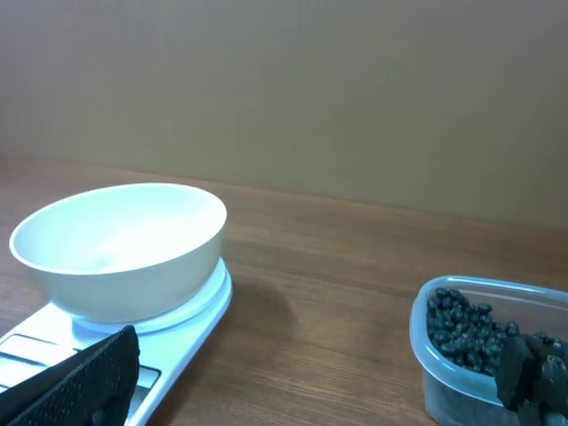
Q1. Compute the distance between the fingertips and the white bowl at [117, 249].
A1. 365 mm

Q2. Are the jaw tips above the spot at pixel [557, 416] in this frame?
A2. Yes

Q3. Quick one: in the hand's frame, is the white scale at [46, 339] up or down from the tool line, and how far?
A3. 150 mm down

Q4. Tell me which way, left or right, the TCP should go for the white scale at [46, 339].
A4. Left

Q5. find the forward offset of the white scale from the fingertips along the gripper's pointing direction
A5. 164 mm

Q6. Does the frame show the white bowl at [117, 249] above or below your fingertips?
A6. Above

